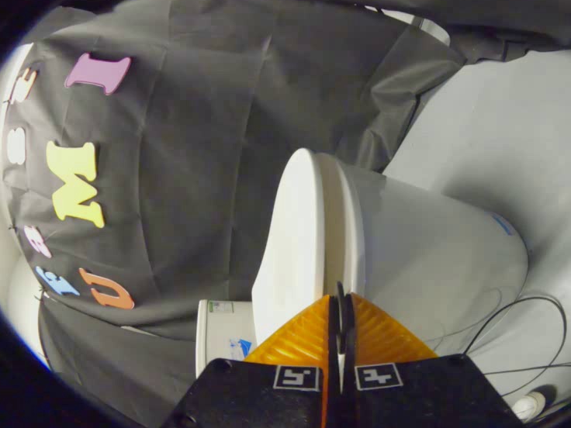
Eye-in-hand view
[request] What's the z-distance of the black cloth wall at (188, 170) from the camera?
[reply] 91.2 centimeters
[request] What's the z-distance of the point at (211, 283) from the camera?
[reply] 118.8 centimeters
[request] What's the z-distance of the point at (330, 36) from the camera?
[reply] 62.6 centimeters
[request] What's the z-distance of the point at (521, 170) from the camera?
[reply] 38.1 centimeters
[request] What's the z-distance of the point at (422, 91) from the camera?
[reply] 74.4 centimeters
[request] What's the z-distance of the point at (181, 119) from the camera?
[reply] 81.7 centimeters
